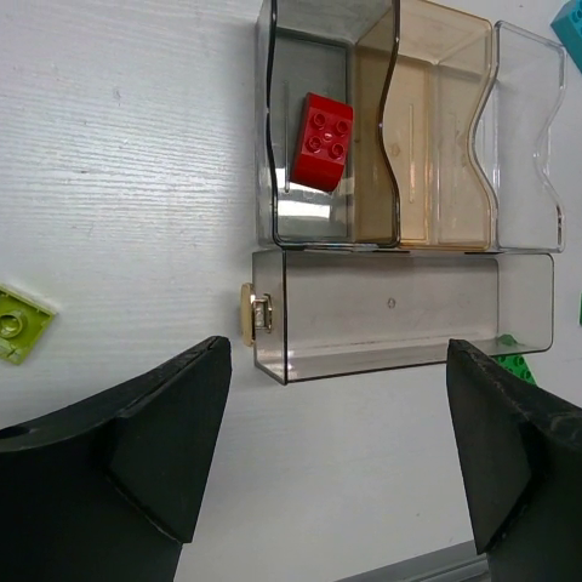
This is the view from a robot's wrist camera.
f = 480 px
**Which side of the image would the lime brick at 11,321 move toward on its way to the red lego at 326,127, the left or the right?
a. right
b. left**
a.

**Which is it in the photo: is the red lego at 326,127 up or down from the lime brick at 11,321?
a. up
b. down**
a.

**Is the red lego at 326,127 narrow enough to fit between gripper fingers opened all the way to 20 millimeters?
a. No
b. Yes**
a.

